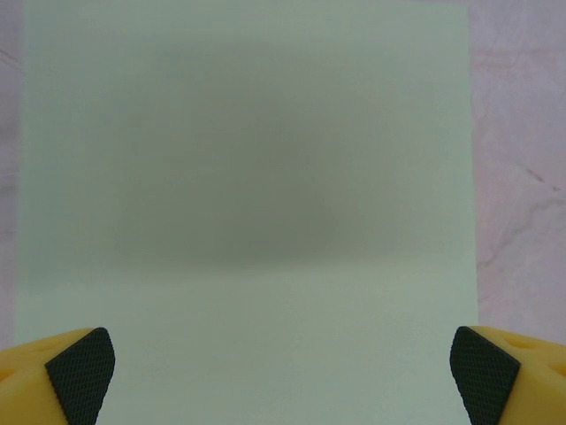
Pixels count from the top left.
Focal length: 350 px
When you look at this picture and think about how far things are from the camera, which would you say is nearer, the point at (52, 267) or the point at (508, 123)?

point at (52, 267)

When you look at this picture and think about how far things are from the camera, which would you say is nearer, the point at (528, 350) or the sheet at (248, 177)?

point at (528, 350)

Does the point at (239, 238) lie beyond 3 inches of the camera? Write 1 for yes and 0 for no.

1

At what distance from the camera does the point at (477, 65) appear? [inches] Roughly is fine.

6

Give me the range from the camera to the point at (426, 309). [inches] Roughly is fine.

6

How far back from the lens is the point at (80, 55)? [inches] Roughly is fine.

6

